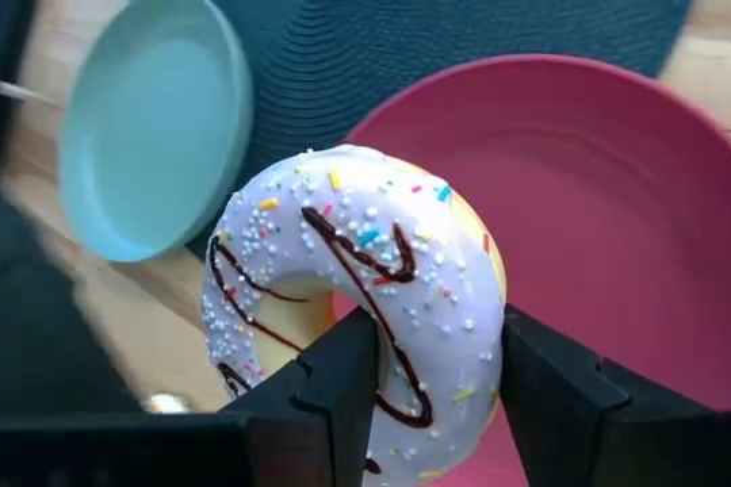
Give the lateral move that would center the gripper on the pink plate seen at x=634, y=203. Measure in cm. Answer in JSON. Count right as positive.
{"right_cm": 8.2}
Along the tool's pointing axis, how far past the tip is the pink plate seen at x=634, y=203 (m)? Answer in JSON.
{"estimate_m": 0.069}
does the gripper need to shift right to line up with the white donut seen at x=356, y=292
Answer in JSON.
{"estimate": false}
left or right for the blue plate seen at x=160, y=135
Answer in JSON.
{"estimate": "left"}
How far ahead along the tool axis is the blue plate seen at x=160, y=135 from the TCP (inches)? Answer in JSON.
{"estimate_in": 9.3}
